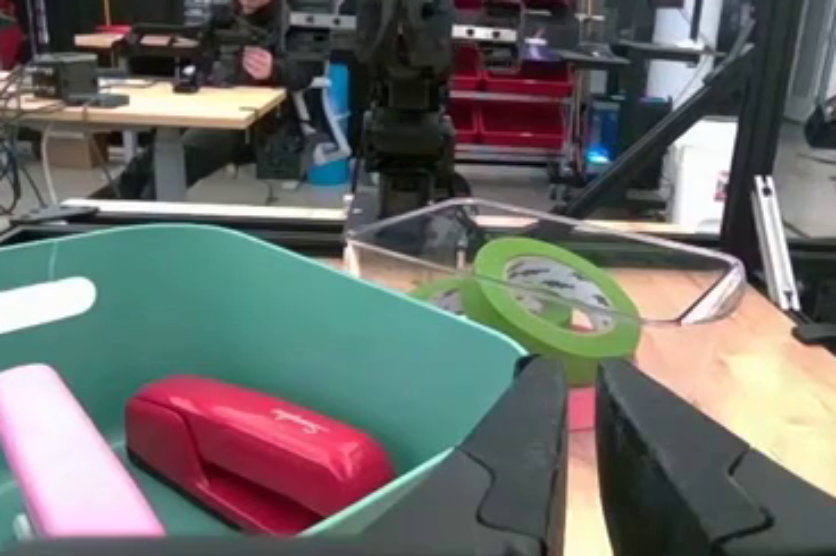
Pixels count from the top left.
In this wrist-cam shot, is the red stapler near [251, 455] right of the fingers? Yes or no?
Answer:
no
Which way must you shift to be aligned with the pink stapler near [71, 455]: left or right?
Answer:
left
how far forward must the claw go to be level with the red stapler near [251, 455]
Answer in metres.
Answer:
0.189 m
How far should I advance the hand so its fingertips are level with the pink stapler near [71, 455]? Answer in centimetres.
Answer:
14.1 cm
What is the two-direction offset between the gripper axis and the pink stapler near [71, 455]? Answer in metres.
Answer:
left 0.181 m, down 0.108 m
